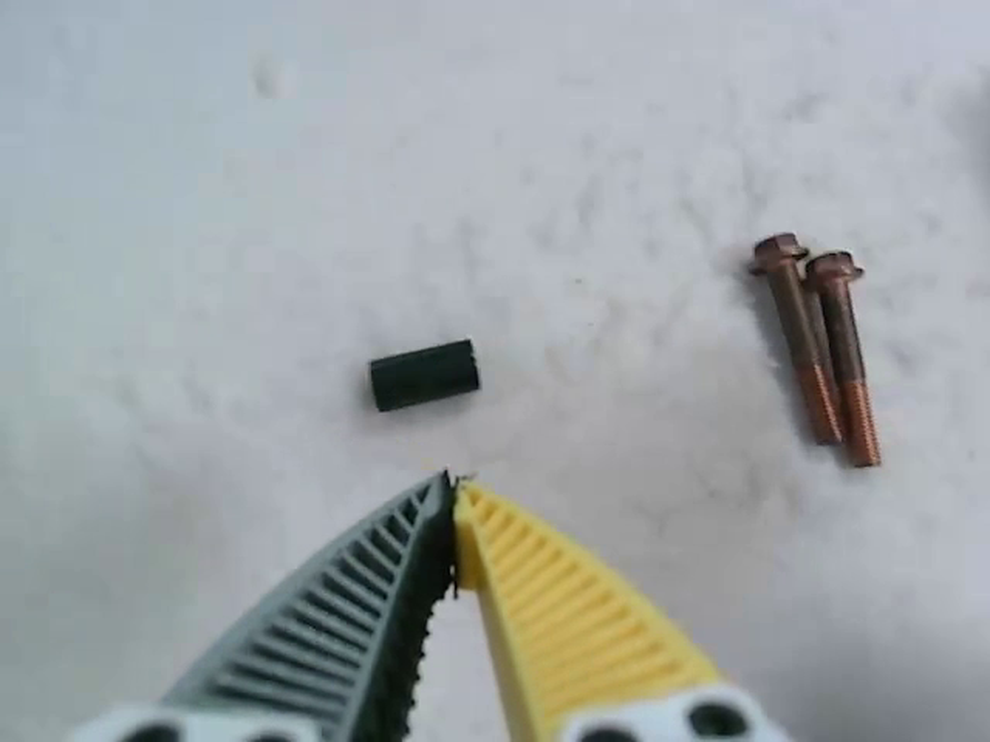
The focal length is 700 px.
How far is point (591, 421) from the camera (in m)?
0.26
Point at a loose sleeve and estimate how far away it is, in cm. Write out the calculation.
Location: (423, 376)
Opposite edges: (372, 388), (477, 363)
Span in the image = √((477 − 372)² + (388 − 363)²) = 108 px
True span ≈ 3.9 cm
Distance from the camera = focal length × true span / span in the image = 700 × 3.9 / 108 = 25.3 cm
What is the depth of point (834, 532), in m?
0.24
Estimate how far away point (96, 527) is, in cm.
25.4
